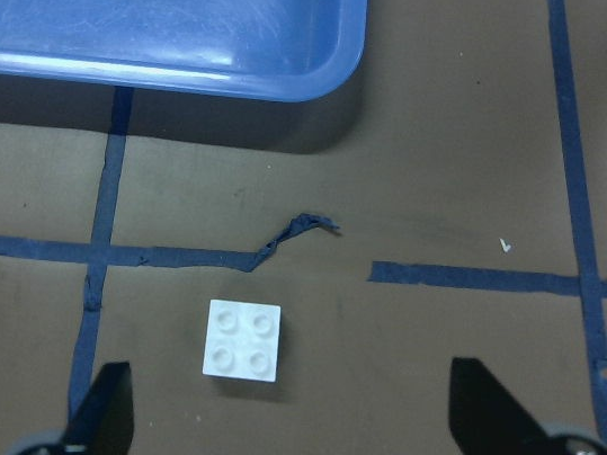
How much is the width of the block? 0.031 m
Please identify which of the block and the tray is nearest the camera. the block
